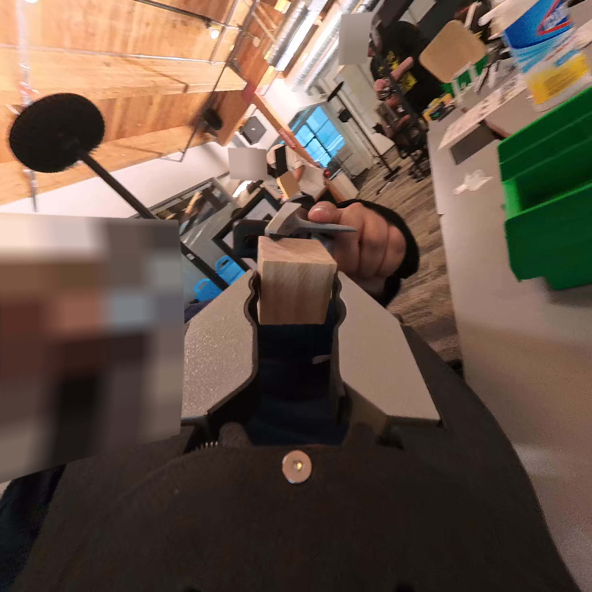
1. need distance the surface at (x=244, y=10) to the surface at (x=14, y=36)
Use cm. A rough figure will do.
Close to 305 centimeters.
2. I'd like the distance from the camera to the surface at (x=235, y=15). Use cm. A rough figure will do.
Looks like 356 centimeters.
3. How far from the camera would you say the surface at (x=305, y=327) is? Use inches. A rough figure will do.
It's roughly 17 inches from the lens.
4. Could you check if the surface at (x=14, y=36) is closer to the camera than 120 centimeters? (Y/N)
N.
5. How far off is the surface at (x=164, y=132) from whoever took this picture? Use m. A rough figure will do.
The depth is 4.48 meters.
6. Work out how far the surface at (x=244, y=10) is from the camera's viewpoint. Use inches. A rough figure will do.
Maybe 141 inches.
